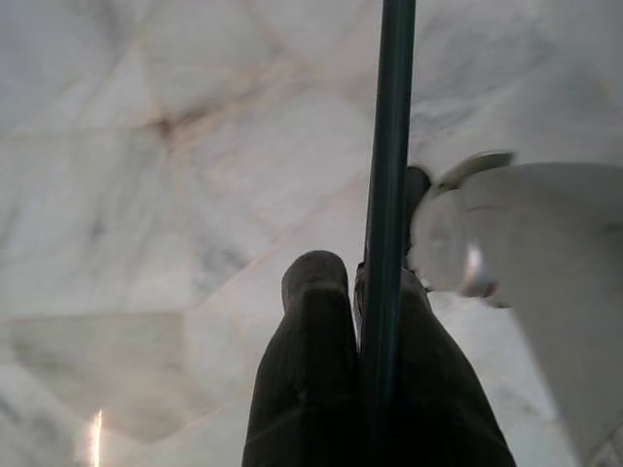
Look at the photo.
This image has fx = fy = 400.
Depth comparison of the spot at (242, 232) and the thin dark rod at (389, 146): the farther is the spot at (242, 232).
The thin dark rod at (389, 146) and the spot at (50, 369) are 92.3 cm apart.
Along the camera's viewing axis, the spot at (339, 61) is 58.9 cm out.
The image puts the spot at (50, 369) at a depth of 76.7 cm.
In the real scene, the spot at (243, 243) and the spot at (388, 93) are separated by 60.3 cm, point to point.
